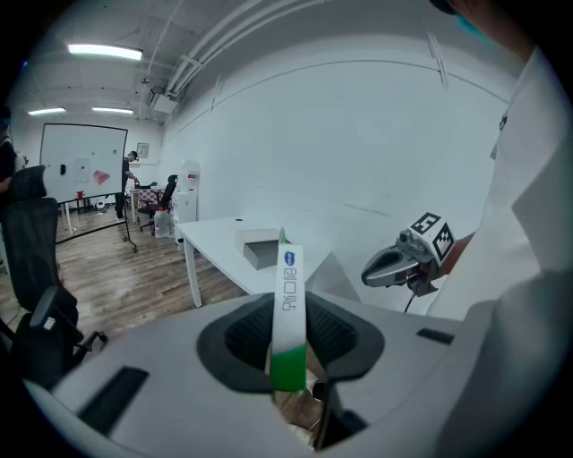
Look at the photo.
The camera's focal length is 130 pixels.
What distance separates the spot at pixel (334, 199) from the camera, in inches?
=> ~31.6 in.
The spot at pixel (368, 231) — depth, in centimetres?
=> ~72.3 cm.
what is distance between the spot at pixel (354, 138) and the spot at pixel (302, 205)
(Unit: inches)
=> ~21.6 in.
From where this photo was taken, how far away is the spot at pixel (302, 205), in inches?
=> ~36.3 in.
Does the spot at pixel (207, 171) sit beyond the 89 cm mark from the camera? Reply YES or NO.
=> YES.
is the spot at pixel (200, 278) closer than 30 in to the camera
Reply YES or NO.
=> NO.
